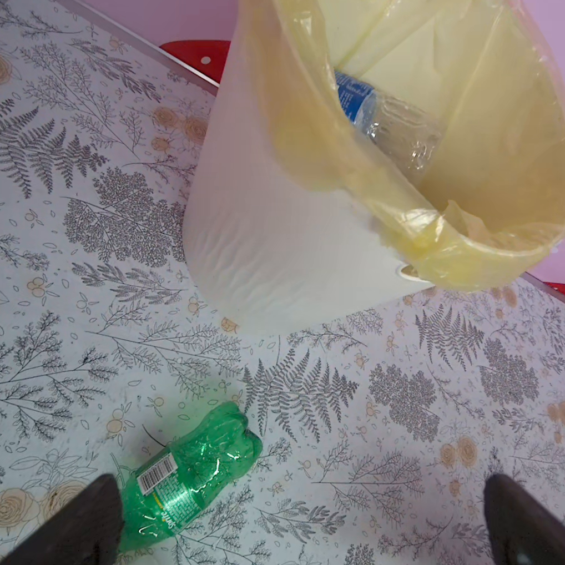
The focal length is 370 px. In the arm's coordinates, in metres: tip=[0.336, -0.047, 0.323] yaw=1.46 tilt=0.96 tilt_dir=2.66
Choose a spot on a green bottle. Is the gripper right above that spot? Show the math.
Green bottle: pixel (178, 483)
Where the gripper would land: (155, 468)
Offset right in the picture: about 0.018 m
Offset up in the picture: about -0.010 m
Picture right, in the arm's axes = (cos(yaw), sin(yaw)) = (cos(1.46), sin(1.46)) = (0.111, 0.994)
Picture up, in the arm's axes = (-sin(yaw), cos(yaw)) = (-0.994, 0.111)
Move = offset right * picture right + offset up * picture up = 0.018 * (0.111, 0.994) + (-0.010) * (-0.994, 0.111) = (0.012, 0.017) m
New position = tip + move = (0.336, -0.047) + (0.012, 0.017) = (0.348, -0.030) m
Length of the move = sqrt(0.012^2 + 0.017^2) = 0.021 m
Lined up (within 0.02 m)? 0.021 >= 0.02, so no
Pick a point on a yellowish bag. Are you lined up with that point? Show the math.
Yellowish bag: pixel (449, 46)
Where the gripper would land: (155, 468)
Offset right in the picture: about 0.181 m
Offset up in the picture: about 0.332 m
Picture right, in the arm's axes = (cos(yaw), sin(yaw)) = (cos(1.46), sin(1.46)) = (0.111, 0.994)
Picture up, in the arm's axes = (-sin(yaw), cos(yaw)) = (-0.994, 0.111)
Move = offset right * picture right + offset up * picture up = 0.181 * (0.111, 0.994) + 0.332 * (-0.994, 0.111) = (-0.310, 0.217) m
New position = tip + move = (0.336, -0.047) + (-0.310, 0.217) = (0.026, 0.170) m
Length of the move = sqrt((-0.310)^2 + 0.217^2) = 0.378 m
Lined up (within 0.02 m)? 0.378 >= 0.02, so no
